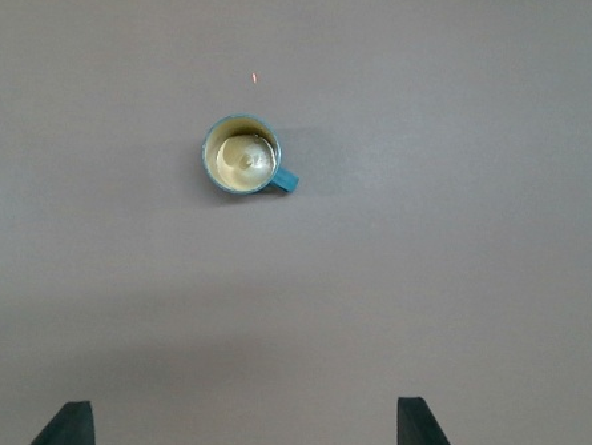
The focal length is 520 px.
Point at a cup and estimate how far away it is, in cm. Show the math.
Pixel: (242, 152)
Edge pixels: (247, 115), (252, 192)
Size in the image = sqrt((252 - 247)^2 + (192 - 115)^2) = 77 px
True size: about 9.3 cm
Depth = focal length * true size / size in the image = 520 * 9.3 / 77 = 62.8 cm
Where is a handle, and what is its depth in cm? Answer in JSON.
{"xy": [284, 179], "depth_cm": 60.8}
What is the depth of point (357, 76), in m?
0.63
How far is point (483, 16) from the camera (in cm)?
62.5
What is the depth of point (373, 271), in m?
0.63
